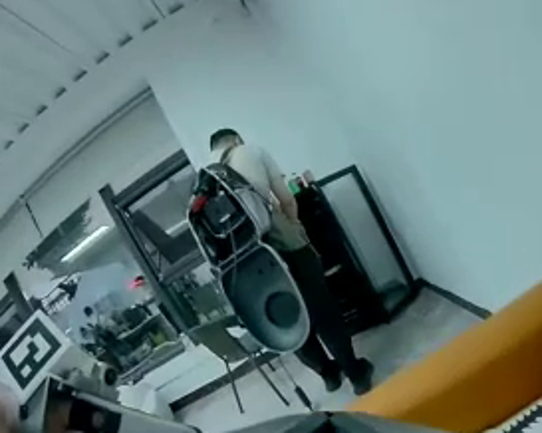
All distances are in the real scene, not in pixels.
<question>How distant is the spot at pixel (433,398) from the spot at pixel (507,396)? Tell me briefly.</question>
<answer>Somewhere around 15.0 cm.</answer>
<question>i need the depth for the spot at pixel (481,360)
Tell me briefly.</question>
<answer>37.8 cm, roughly.</answer>
<question>How far is the spot at pixel (537,366) from where the picture was taken? Tell me briefly.</question>
<answer>It's roughly 35.6 cm from the lens.</answer>
<question>From the camera's point of view, is the spot at pixel (433,398) more than 20 cm away? True or false?</question>
<answer>true</answer>
